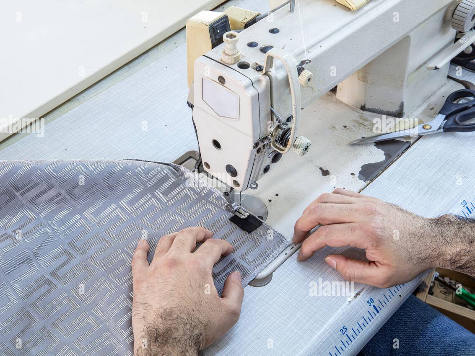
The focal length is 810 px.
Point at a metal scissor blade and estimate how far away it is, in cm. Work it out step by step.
Pixel: (406, 132)
Edge pixels: (349, 143), (442, 123)
Size in the image = sqrt((442 - 349)^2 + (143 - 123)^2) = 95 px
Actual size: about 13.0 cm
Distance from the camera = focal length * actual size / size in the image = 810 * 13.0 / 95 = 110.8 cm
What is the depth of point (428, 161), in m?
1.09
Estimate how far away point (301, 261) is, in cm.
97.7
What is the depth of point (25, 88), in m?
1.34
